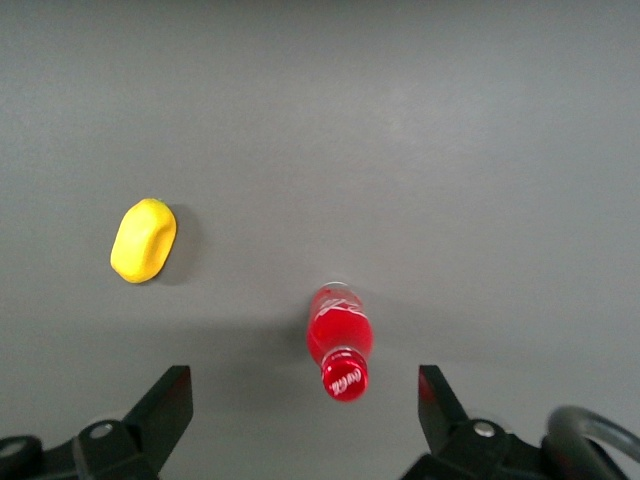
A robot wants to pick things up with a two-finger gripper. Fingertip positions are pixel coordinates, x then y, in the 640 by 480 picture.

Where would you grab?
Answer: [[292, 338], [395, 367]]

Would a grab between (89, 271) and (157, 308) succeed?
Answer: No

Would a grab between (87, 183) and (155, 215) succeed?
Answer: No

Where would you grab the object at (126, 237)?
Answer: [[113, 227], [182, 257]]

